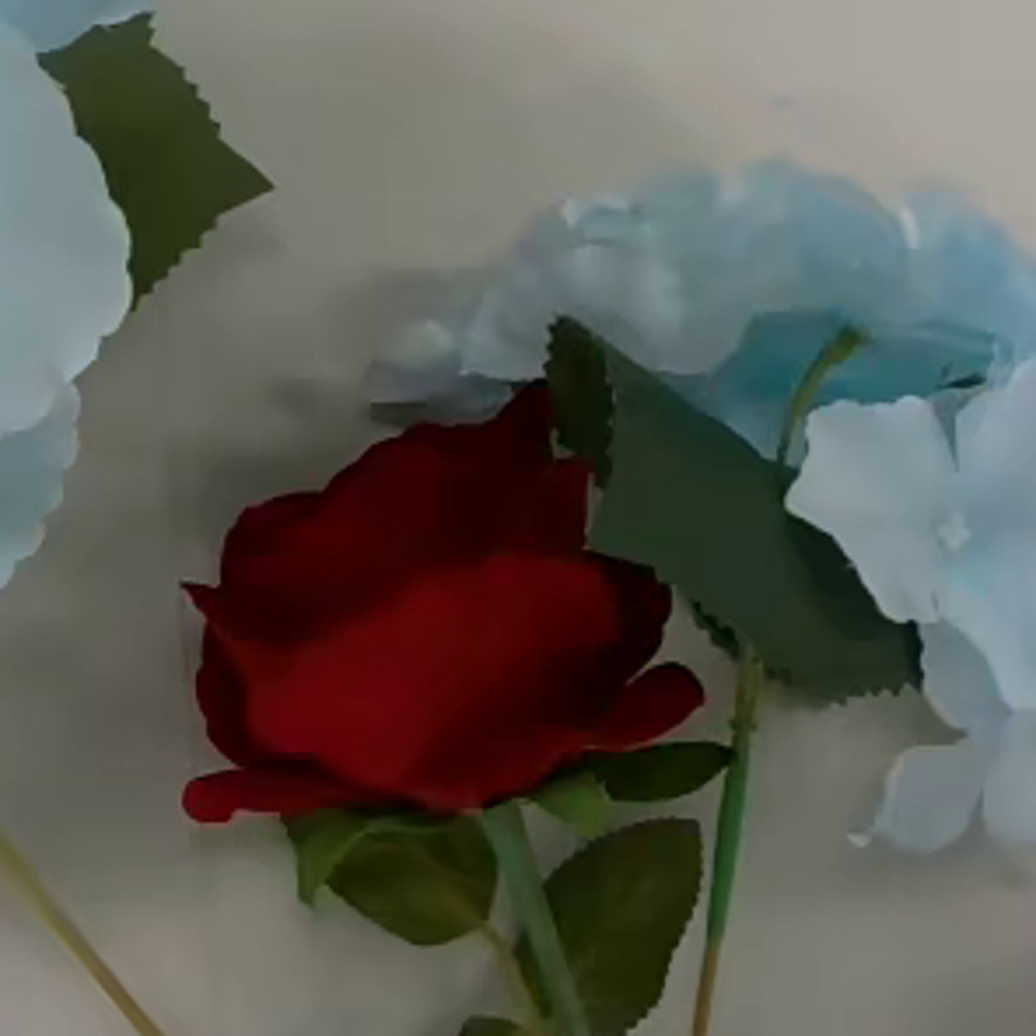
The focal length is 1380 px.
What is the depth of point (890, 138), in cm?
35.6
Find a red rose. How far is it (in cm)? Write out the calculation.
Pixel: (432, 645)
Edges: (341, 474), (468, 811)
Apparent size = √((468 - 341)² + (811 - 474)²) = 360 px
True size ≈ 5.9 cm
Depth = focal length · true size / apparent size = 1380 · 5.9 / 360 = 22.6 cm
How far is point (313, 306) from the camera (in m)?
0.279
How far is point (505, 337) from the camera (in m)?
0.264
